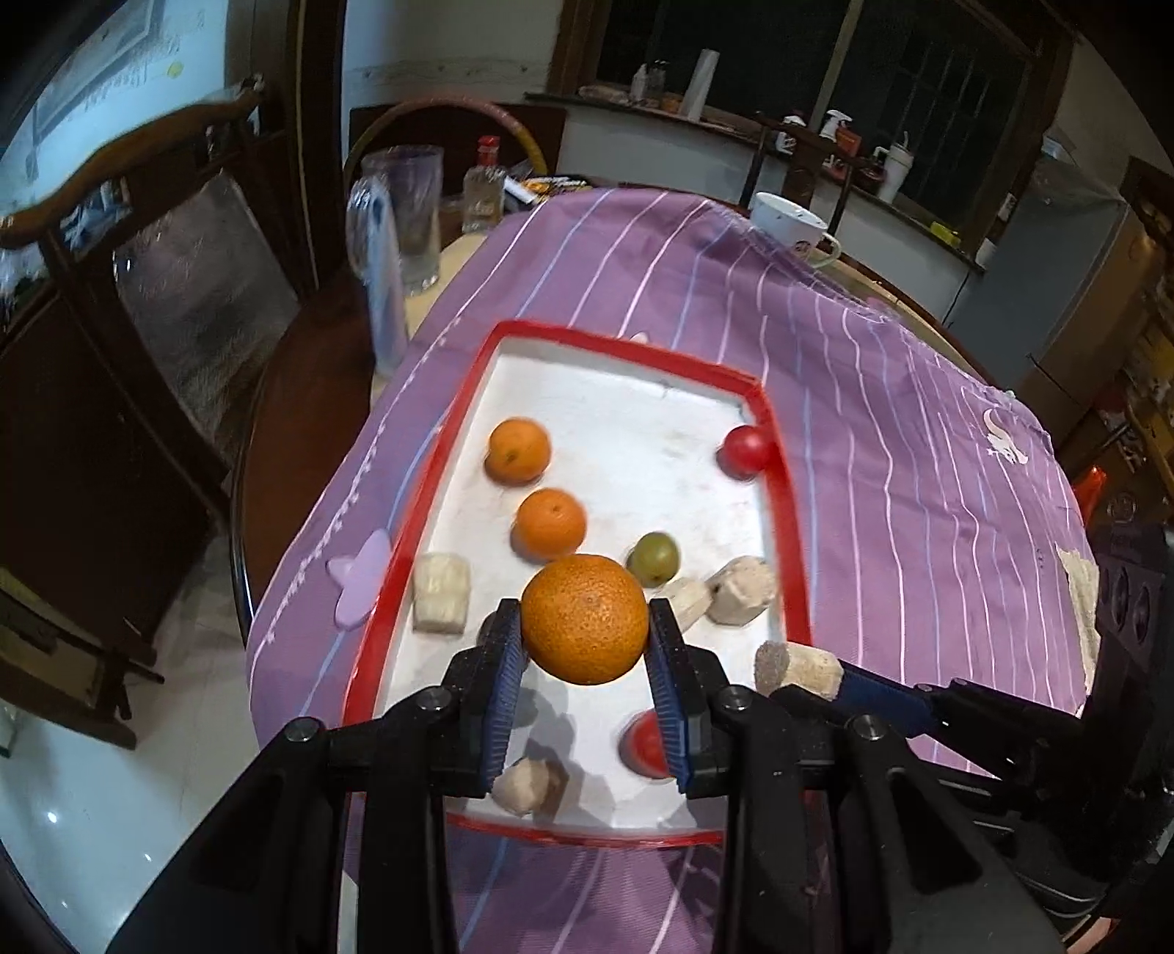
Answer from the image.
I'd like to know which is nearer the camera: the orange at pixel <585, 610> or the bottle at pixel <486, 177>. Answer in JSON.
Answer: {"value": "orange"}
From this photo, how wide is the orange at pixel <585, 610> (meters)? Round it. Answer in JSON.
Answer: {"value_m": 0.03}
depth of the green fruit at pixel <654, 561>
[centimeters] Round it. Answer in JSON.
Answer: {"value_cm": 22}
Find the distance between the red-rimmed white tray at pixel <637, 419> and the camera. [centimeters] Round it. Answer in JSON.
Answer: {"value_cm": 30}
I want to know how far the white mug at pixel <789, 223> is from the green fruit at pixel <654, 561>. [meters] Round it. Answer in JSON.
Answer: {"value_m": 0.48}
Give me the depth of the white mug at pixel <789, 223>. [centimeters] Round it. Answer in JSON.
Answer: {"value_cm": 44}
